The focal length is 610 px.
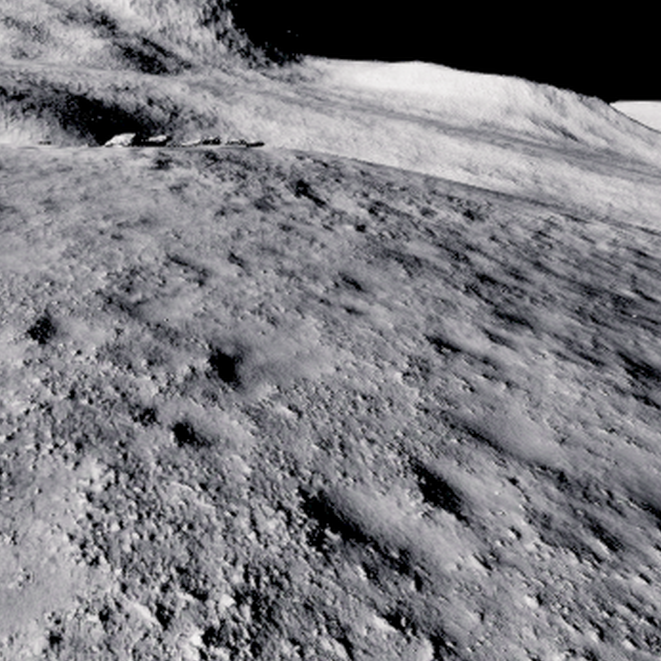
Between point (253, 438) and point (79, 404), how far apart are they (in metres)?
1.48

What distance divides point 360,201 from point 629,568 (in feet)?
46.7

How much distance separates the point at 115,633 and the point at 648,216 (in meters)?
89.4

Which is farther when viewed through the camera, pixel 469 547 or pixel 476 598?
pixel 469 547

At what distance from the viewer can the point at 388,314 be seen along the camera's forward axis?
344 inches

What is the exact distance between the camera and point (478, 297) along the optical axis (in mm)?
10501

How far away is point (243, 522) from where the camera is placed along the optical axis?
13.4 feet

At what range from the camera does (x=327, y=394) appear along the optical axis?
240 inches

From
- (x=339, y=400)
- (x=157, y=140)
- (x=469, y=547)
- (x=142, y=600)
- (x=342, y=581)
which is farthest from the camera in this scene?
(x=157, y=140)

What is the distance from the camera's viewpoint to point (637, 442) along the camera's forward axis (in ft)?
21.6

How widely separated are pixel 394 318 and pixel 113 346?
159 inches

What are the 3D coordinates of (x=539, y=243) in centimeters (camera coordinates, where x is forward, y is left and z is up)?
(1653, -538, 235)

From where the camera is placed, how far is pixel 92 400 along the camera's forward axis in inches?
200

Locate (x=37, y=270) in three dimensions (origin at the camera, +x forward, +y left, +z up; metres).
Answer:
(7.58, 3.84, 0.80)

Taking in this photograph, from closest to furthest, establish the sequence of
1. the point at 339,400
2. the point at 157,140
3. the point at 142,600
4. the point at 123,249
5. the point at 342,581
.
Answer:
the point at 142,600 < the point at 342,581 < the point at 339,400 < the point at 123,249 < the point at 157,140

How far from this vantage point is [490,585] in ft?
13.5

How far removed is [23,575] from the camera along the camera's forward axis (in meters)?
3.30

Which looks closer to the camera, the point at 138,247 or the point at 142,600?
the point at 142,600

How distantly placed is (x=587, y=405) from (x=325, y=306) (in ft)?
11.1

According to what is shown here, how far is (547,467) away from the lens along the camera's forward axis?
225 inches

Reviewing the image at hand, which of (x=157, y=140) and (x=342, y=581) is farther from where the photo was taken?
(x=157, y=140)

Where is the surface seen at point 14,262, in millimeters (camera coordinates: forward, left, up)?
(7669, 4210, 910)

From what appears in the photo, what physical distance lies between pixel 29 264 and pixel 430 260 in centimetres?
756
